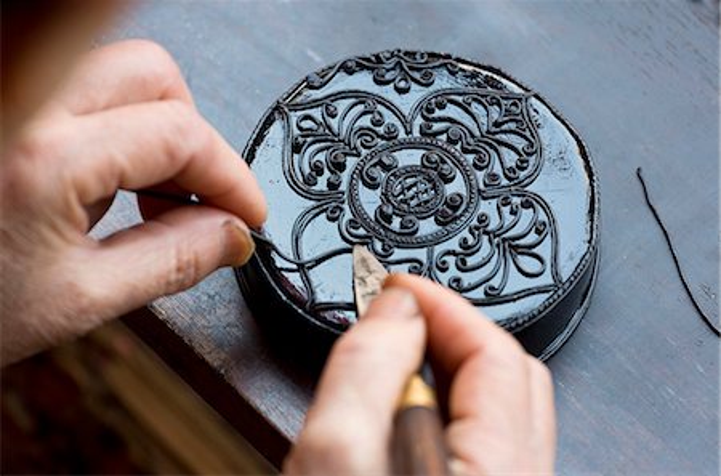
the round lacquerware box width ... 12.5 cm
the round lacquerware box depth (from camera) ... 62.0 cm
